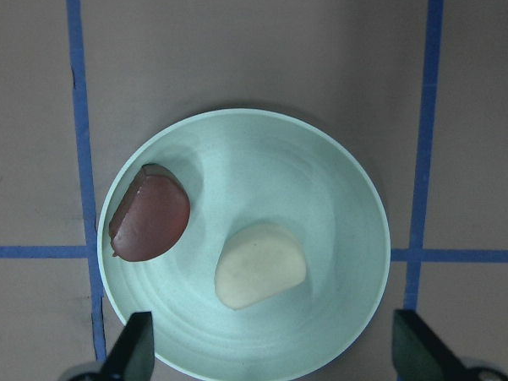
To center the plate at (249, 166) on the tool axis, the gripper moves 1 cm to the left and 5 cm up.
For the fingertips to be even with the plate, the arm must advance 12 cm.
